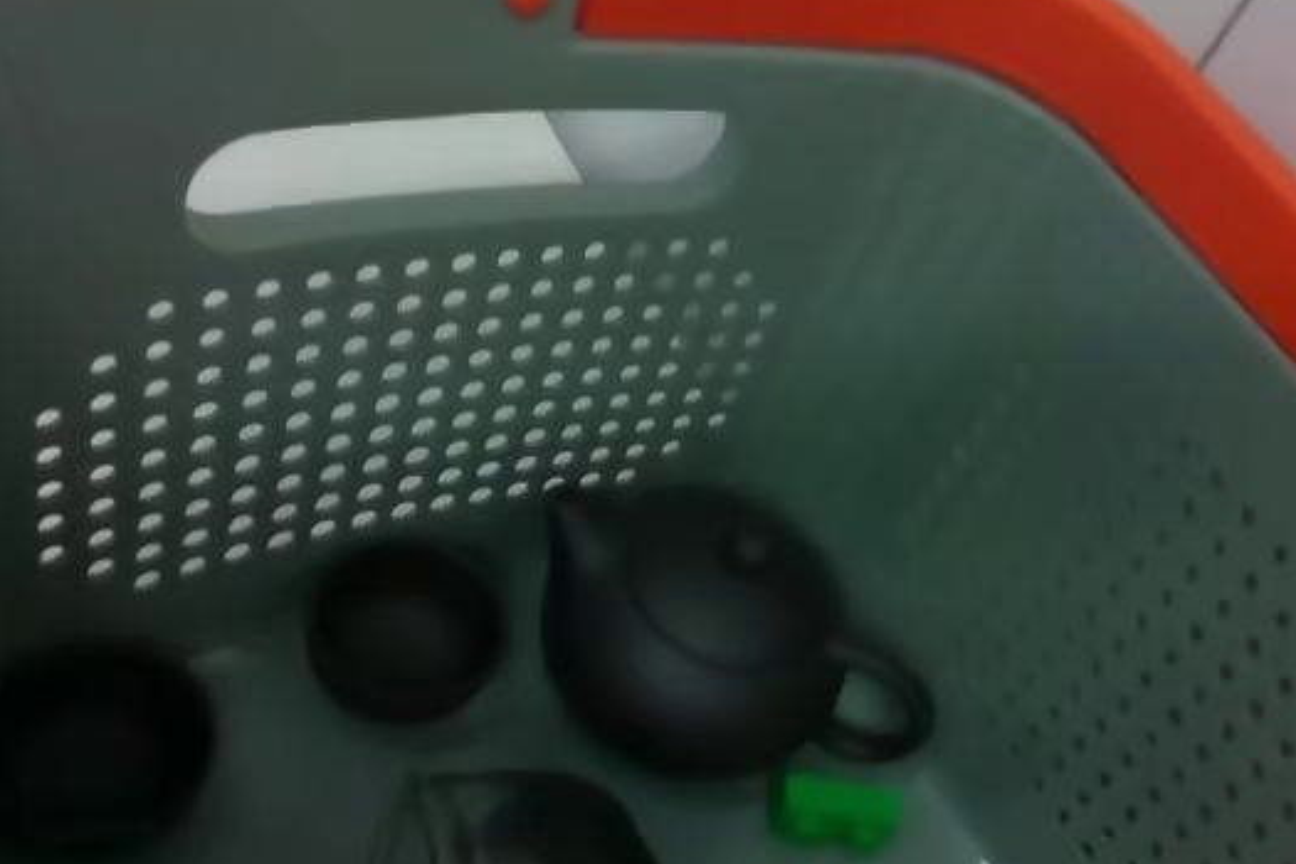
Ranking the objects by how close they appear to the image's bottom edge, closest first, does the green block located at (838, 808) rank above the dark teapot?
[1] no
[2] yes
[2]
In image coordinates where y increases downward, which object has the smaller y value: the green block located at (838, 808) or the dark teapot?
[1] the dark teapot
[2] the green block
[1]
